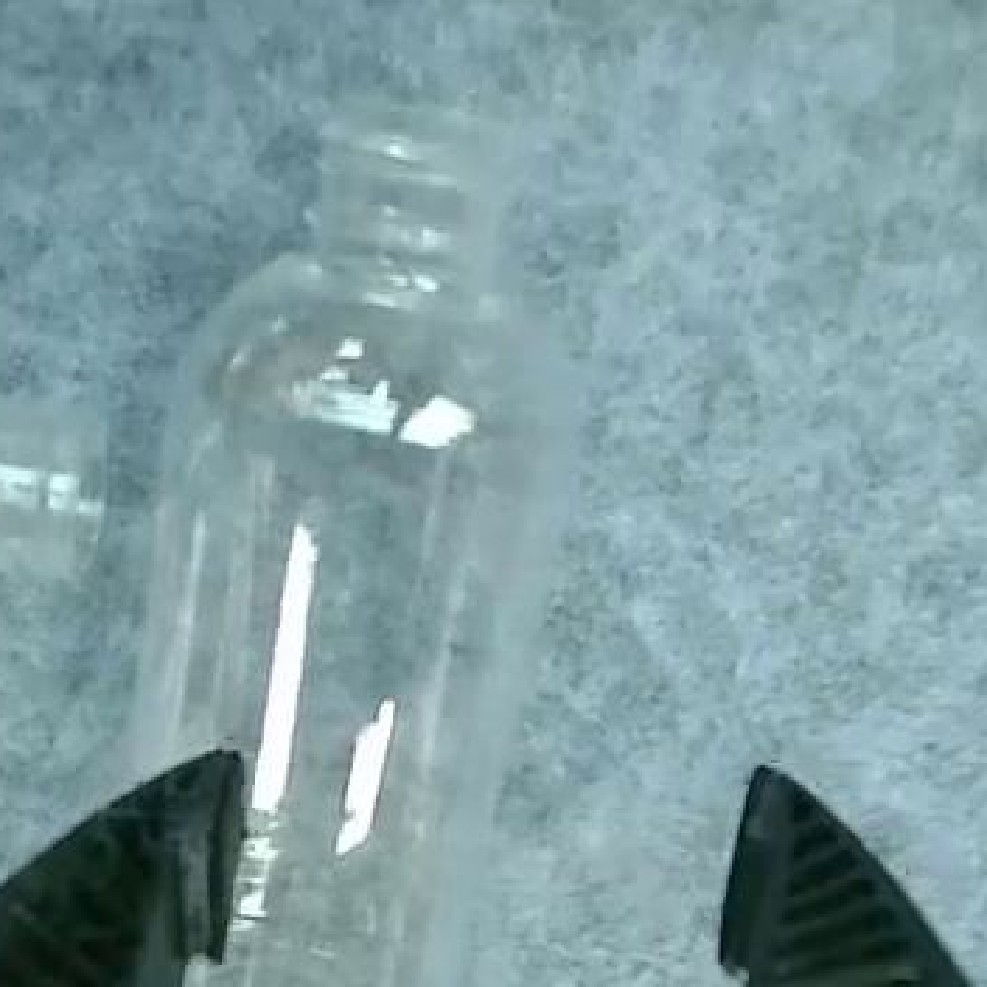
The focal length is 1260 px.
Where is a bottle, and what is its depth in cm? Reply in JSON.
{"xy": [363, 469], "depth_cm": 15.1}
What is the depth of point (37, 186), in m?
0.140
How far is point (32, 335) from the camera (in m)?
0.145
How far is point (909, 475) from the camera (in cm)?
15.2
